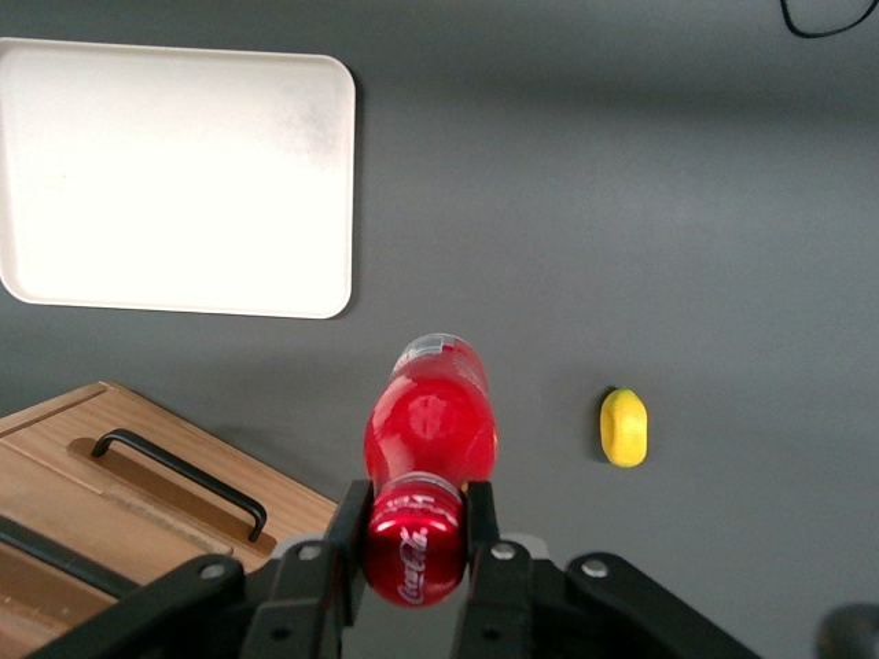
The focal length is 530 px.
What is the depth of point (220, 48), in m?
0.531
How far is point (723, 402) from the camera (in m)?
0.600
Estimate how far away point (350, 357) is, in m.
0.590
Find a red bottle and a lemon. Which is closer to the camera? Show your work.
Red bottle: at (431, 435), depth: about 17.4 cm
Lemon: at (624, 412), depth: about 55.7 cm
Comparison: 17.4 < 55.7
Closer to the camera: red bottle
